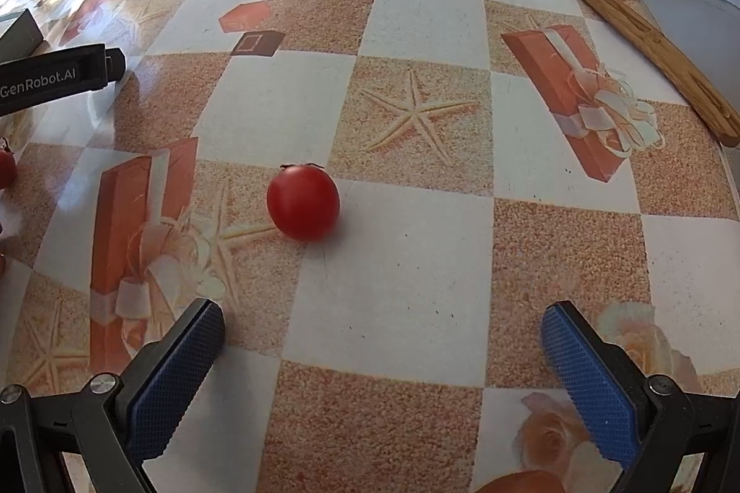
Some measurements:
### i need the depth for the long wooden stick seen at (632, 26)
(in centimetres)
17.0 cm.

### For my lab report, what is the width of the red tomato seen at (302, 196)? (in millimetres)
23 mm.

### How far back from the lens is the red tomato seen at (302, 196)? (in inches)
4.4 in.

